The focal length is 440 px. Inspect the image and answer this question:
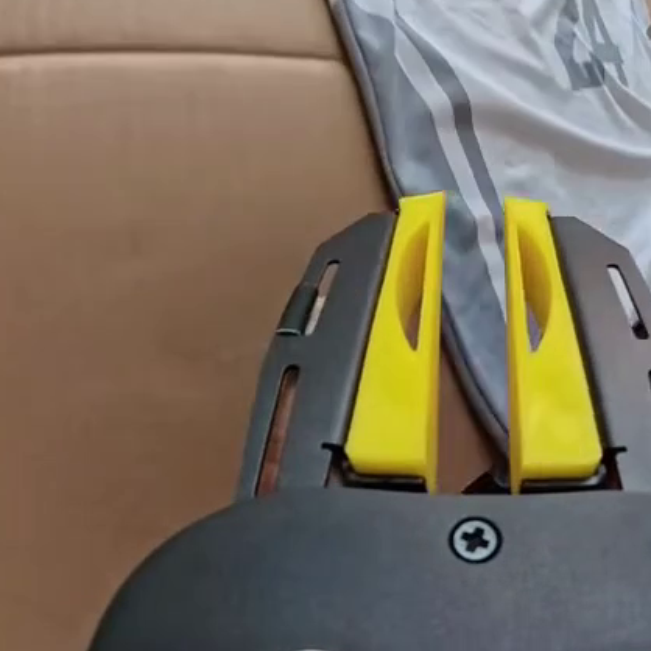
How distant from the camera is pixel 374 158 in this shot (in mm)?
215

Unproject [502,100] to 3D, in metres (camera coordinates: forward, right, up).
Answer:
(0.251, 0.116, 0.150)

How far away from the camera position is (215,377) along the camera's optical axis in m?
0.18

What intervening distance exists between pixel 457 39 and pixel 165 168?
0.672 feet

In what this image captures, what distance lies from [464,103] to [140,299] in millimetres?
212

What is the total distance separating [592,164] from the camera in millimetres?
318

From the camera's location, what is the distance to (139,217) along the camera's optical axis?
0.16 m

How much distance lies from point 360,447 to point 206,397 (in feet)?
0.39

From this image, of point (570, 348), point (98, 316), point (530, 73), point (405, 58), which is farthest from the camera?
point (530, 73)

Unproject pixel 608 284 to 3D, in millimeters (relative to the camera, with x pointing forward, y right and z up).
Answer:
(79, 59, 6)

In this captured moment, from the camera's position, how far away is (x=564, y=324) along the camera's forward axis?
77mm

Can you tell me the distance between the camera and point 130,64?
0.15 m

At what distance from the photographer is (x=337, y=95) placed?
0.20 meters

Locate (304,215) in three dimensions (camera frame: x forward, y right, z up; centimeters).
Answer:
(19.7, -1.0, 4.9)

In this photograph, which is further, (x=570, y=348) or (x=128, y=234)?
(x=128, y=234)

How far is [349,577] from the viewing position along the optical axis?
0.05 m

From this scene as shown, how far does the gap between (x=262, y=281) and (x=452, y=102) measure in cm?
15.7

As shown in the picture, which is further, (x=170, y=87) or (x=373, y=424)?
(x=170, y=87)

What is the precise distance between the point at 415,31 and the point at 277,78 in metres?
0.10

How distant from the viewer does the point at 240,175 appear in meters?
0.18

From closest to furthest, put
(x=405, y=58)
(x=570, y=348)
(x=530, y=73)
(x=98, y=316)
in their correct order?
(x=570, y=348) < (x=98, y=316) < (x=405, y=58) < (x=530, y=73)

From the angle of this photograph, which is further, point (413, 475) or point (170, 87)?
point (170, 87)
